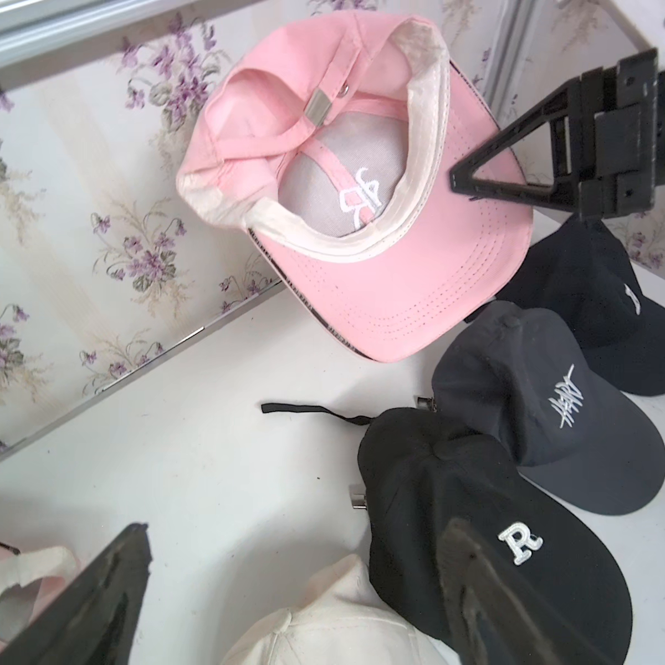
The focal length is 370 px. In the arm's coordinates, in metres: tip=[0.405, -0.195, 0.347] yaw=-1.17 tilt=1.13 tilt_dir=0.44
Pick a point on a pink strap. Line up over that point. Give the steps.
Pink strap: at (273, 142)
Where the gripper would land: (325, 605)
Error right in the picture ≈ -0.021 m
Error up in the picture ≈ 0.270 m
Picture right, in the arm's axes = (cos(yaw), sin(yaw)) = (cos(-1.17), sin(-1.17)) = (0.390, -0.921)
Picture up, in the arm's axes = (-sin(yaw), cos(yaw)) = (0.921, 0.390)
Move = error right · picture right + error up · picture up = -0.021 · (0.390, -0.921) + 0.270 · (0.921, 0.390) = (0.240, 0.125) m
New position = tip + move = (0.405, -0.195) + (0.240, 0.125) = (0.645, -0.070) m
Length of the move = √(0.240² + 0.125²) = 0.271 m
Already lined up (within 0.02 m)? 0.271 ≥ 0.02, so no
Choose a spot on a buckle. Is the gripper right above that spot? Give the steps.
Buckle: at (316, 110)
Where the gripper would land: (325, 605)
Error right in the picture ≈ 0.014 m (measured parallel to the ground, though from here the point appears left of the landing spot)
Error up in the picture ≈ 0.296 m
Picture right, in the arm's axes = (cos(yaw), sin(yaw)) = (cos(-1.17), sin(-1.17)) = (0.390, -0.921)
Picture up, in the arm's axes = (-sin(yaw), cos(yaw)) = (0.921, 0.390)
Move = error right · picture right + error up · picture up = 0.014 · (0.390, -0.921) + 0.296 · (0.921, 0.390) = (0.278, 0.103) m
New position = tip + move = (0.405, -0.195) + (0.278, 0.103) = (0.683, -0.092) m
Length of the move = √(0.278² + 0.103²) = 0.296 m
Lined up (within 0.02 m)? 0.296 ≥ 0.02, so no
